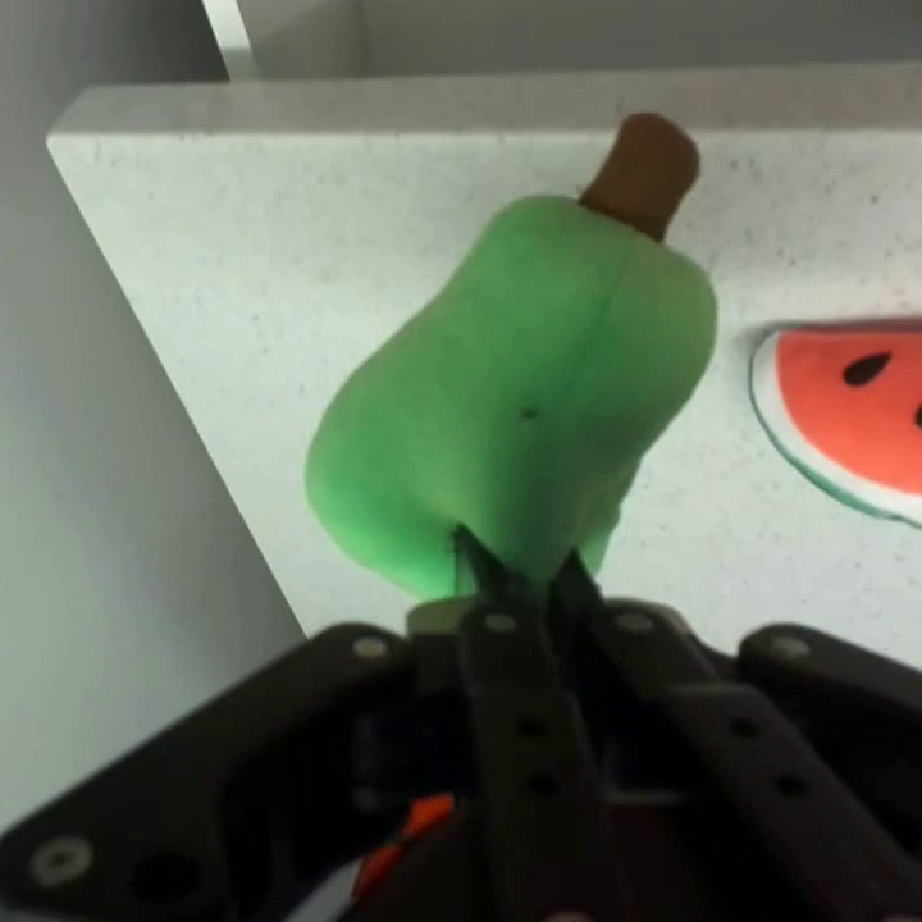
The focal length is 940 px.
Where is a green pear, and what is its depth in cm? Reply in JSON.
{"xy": [523, 372], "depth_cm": 15.1}
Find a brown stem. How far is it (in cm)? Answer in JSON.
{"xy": [644, 178], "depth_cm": 16.0}
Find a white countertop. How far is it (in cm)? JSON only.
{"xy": [228, 258], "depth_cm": 32.4}
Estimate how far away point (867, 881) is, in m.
0.074
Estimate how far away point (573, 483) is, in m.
0.152
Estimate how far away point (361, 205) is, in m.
0.281
